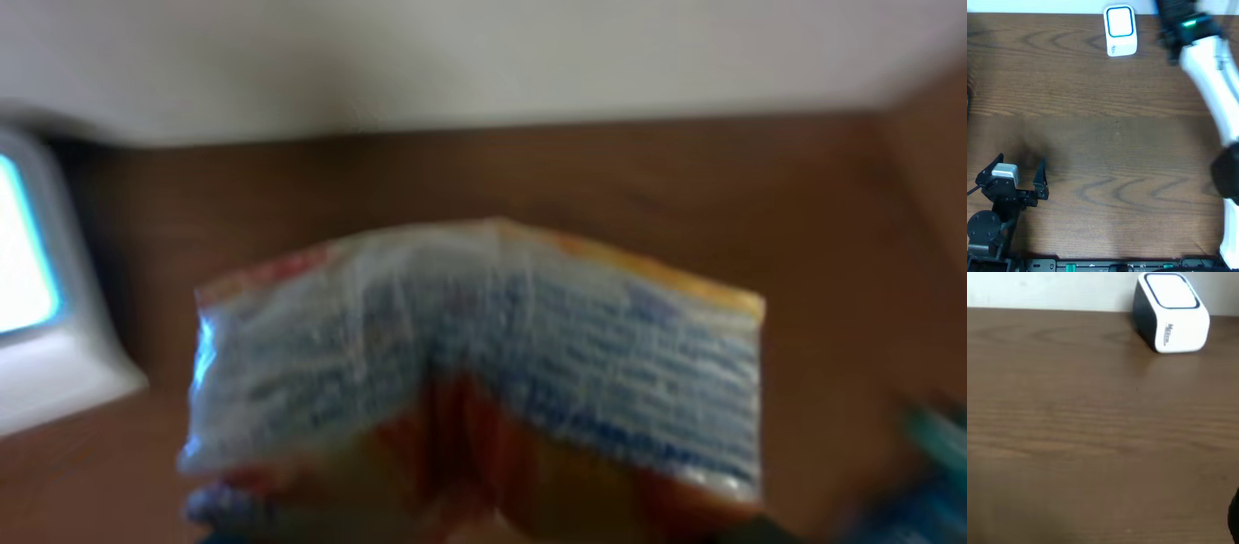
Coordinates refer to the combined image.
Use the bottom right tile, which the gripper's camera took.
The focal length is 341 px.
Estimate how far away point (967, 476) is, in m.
0.297
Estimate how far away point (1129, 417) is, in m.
0.381
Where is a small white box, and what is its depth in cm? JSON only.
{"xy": [1171, 312], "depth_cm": 48.8}
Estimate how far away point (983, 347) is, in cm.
48.3
